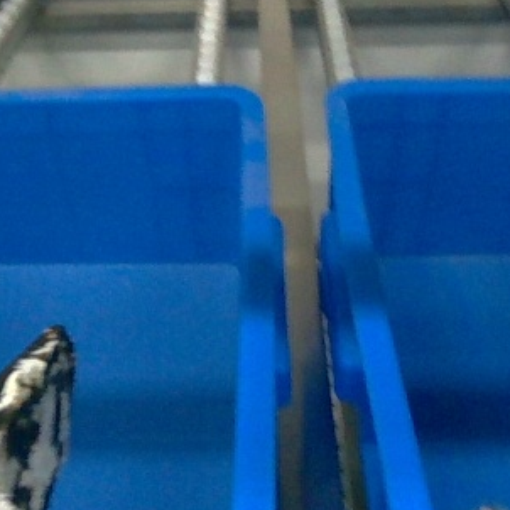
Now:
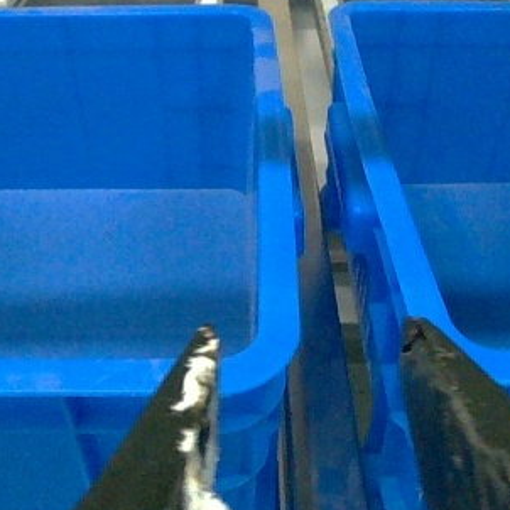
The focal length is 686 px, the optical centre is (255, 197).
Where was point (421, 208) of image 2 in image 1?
[426, 286]
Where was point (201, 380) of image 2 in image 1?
on the gripper
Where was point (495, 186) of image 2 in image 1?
[505, 259]
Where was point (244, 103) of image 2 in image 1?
[237, 185]
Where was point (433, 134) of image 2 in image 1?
[438, 210]
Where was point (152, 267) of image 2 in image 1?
[143, 358]
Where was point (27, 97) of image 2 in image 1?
[10, 178]
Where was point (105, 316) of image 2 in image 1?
[92, 417]
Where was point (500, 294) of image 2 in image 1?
[508, 391]
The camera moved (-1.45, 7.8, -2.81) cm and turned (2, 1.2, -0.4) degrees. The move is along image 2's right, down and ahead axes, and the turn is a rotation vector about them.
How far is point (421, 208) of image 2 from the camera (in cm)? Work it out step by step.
Same point in image 1: (426, 286)
Lens distortion: small
Without the rotation = (426, 286) rotated by (-2, -1.2, 0.4) degrees = (411, 311)
Shift in y = 311 − 208 = 103 px
Pixels from centre = 311 − 197 = 114 px
Depth = (focal length × move down − pixels from centre × move ahead) ÷ shift = (686 × 7.8 − 114 × (-2.81)) ÷ 103 = (5350.8 − (-320.34)) ÷ 103 = 5671.14 ÷ 103 = 55.1 cm
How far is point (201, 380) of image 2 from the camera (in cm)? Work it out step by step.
Same point in image 1: it moves with the camera, so can't triangulate
Depth by eye ≈ 8.4 cm
